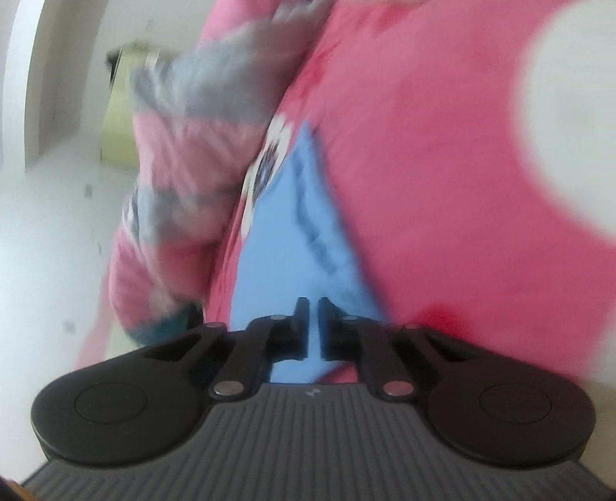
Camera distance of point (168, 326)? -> 0.81 metres.
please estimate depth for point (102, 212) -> 1.79 metres.
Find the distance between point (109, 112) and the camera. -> 1.80 metres.
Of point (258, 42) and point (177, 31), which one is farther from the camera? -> Point (177, 31).
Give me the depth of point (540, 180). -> 0.07 metres.
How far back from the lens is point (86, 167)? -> 1.95 metres.
